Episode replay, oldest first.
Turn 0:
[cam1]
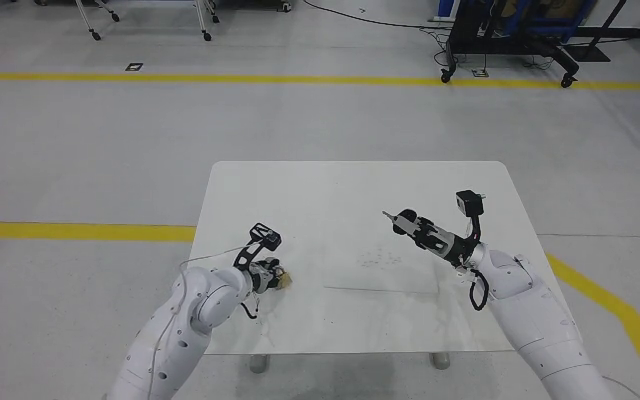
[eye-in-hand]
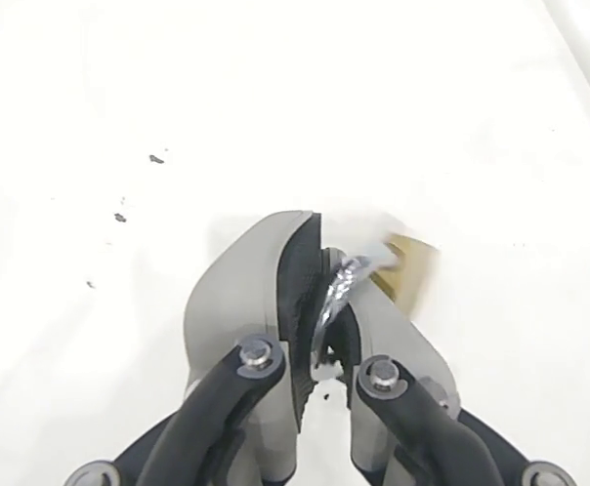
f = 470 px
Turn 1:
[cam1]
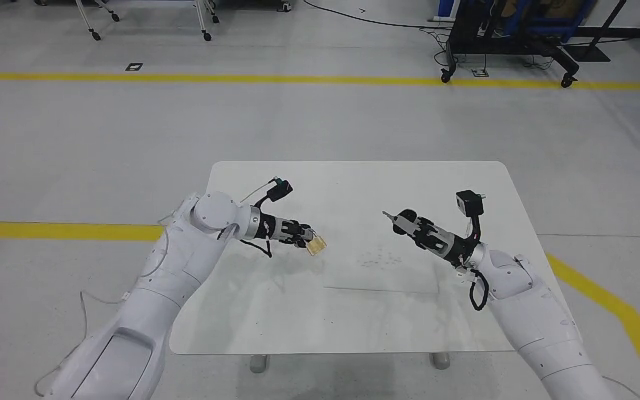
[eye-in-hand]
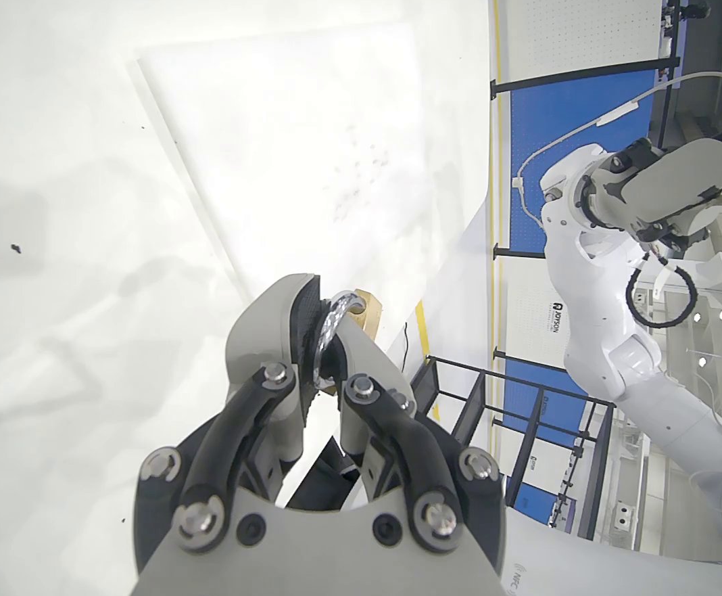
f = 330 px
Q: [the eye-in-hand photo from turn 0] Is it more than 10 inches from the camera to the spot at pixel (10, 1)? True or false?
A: false
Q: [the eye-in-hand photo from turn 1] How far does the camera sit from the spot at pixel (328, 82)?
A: 9.7 inches
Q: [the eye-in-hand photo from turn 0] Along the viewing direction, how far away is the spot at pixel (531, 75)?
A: 6.4 inches
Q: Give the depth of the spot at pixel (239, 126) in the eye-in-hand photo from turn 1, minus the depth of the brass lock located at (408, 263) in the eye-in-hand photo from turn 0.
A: 1.2 inches
